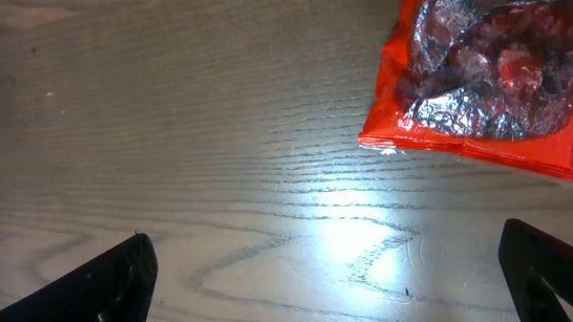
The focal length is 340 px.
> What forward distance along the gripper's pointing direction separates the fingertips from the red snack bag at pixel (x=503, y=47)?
8.0 cm in the pointing direction.
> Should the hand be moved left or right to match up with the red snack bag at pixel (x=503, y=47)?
The red snack bag at pixel (x=503, y=47)? right.
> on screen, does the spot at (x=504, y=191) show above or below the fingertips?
In the photo, the spot at (x=504, y=191) is above the fingertips.
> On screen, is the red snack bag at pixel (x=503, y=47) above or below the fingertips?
In the photo, the red snack bag at pixel (x=503, y=47) is above the fingertips.
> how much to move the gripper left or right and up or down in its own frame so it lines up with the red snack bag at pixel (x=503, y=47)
Shift 8.1 cm right and 4.3 cm up.
